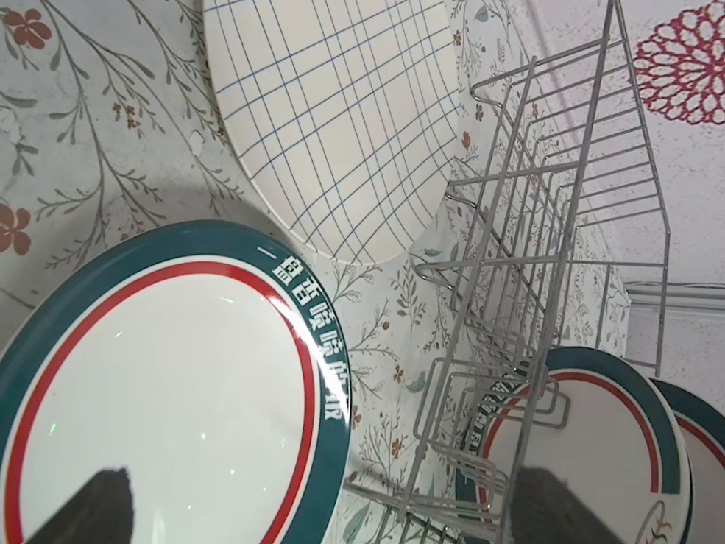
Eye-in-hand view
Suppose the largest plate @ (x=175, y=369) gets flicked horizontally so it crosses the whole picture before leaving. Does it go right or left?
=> right
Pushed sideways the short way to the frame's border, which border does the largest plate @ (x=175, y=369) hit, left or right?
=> left
